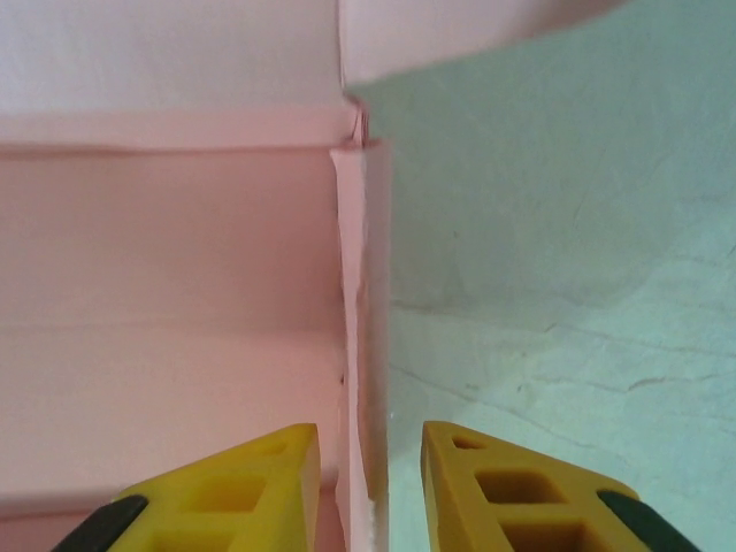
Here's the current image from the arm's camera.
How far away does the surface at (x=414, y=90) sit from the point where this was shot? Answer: 10.5 cm
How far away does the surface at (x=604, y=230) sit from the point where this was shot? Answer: 11.9 cm
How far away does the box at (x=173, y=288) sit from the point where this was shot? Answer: 11.4 cm
